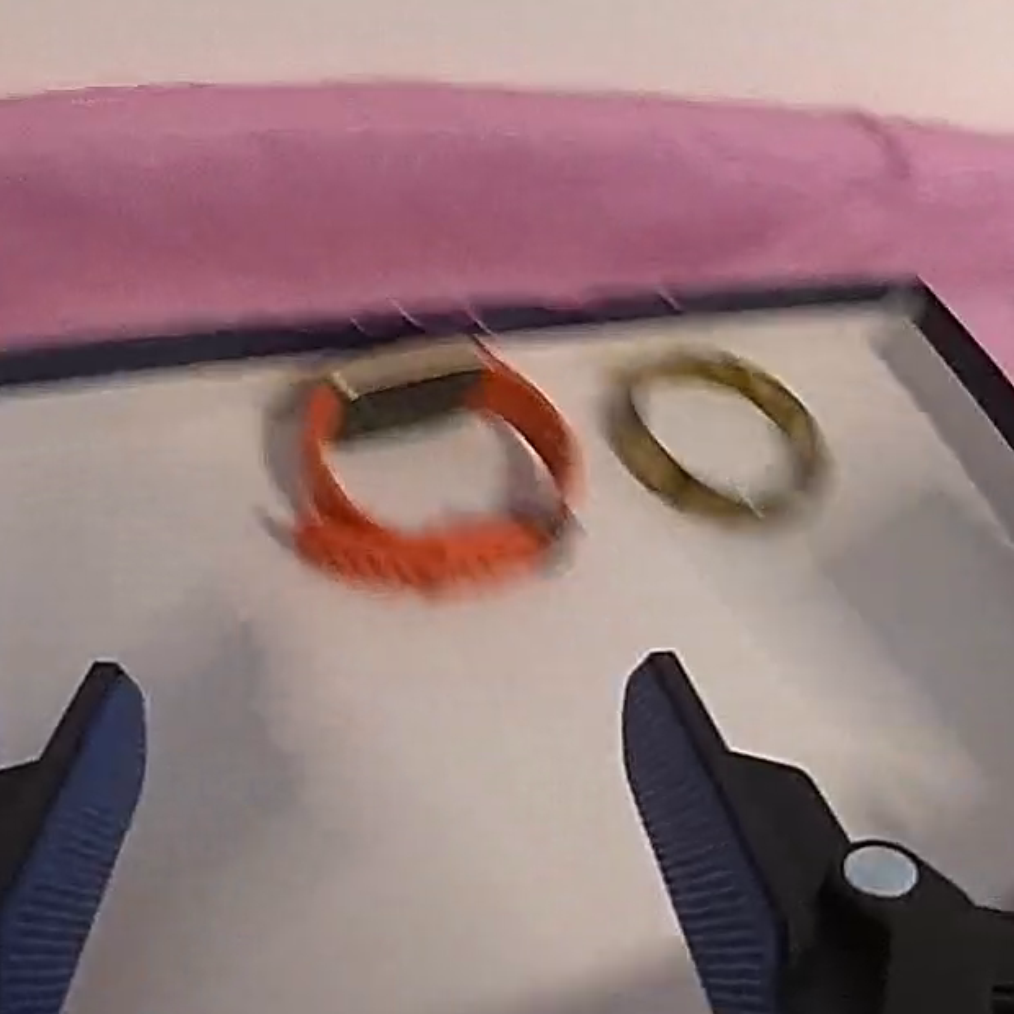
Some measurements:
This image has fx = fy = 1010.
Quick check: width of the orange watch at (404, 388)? Looks like 69 millimetres.
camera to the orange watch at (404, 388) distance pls 247 millimetres or so.
